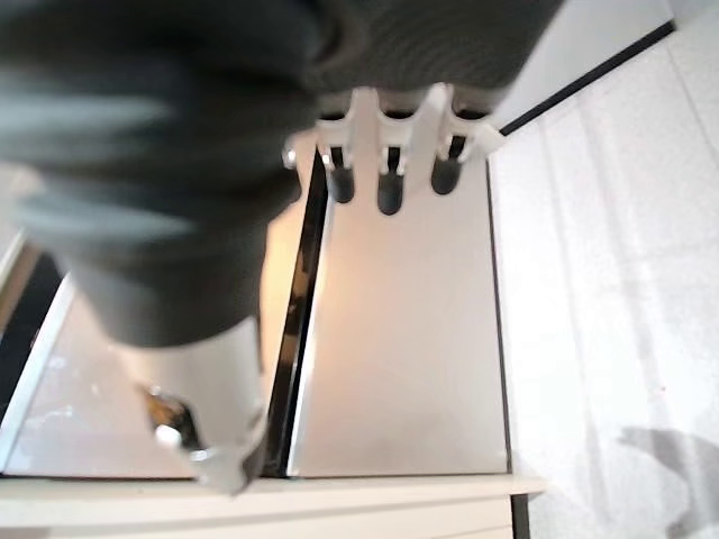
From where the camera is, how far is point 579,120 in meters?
1.045

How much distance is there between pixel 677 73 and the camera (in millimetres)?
860

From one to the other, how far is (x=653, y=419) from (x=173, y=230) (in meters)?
0.902

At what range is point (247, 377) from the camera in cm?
10.5

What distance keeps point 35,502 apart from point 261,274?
33.1 cm

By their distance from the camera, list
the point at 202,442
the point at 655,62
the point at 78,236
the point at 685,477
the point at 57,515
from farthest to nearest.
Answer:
the point at 655,62
the point at 685,477
the point at 57,515
the point at 202,442
the point at 78,236

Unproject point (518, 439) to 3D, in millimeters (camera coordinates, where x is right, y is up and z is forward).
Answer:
(415, -361, 839)

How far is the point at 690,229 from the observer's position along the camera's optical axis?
726 millimetres

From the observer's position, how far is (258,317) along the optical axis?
0.324 feet

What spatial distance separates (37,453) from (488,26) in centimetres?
45.1

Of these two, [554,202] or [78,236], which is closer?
[78,236]

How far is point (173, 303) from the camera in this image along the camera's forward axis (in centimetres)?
7.6

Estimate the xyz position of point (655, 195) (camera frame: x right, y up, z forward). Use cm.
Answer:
(70.9, 20.5, 80.2)

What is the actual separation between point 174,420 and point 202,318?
3.9 centimetres

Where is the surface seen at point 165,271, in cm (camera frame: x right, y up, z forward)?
(-3.4, 0.3, 6.9)

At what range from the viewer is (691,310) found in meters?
0.678

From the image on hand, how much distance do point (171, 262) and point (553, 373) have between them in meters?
0.952

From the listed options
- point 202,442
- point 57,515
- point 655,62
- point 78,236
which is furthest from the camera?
point 655,62

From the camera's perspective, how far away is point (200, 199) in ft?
0.206

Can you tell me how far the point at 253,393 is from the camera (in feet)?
0.368

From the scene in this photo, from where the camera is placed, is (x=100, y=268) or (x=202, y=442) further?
(x=202, y=442)

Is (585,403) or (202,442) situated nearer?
(202,442)

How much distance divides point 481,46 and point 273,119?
0.045 m
